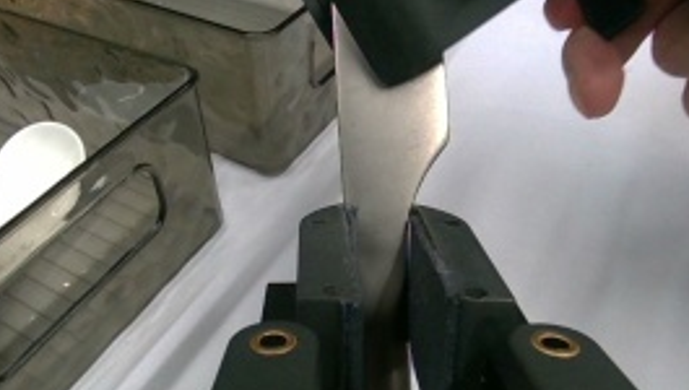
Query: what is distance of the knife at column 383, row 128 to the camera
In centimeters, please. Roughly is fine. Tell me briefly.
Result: The knife at column 383, row 128 sits about 10 cm away.
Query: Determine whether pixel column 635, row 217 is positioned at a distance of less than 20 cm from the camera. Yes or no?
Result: No.
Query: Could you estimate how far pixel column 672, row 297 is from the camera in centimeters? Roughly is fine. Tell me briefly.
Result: That's 23 cm.
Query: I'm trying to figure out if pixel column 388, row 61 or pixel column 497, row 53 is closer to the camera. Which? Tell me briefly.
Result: Pixel column 388, row 61 is the nearer one.
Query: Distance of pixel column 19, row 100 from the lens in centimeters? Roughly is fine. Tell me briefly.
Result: It's roughly 29 cm from the lens.
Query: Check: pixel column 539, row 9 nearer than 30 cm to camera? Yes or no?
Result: No.
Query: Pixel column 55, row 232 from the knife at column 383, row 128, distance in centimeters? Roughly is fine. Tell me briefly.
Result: Approximately 12 cm.
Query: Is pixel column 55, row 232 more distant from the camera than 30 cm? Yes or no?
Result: No.
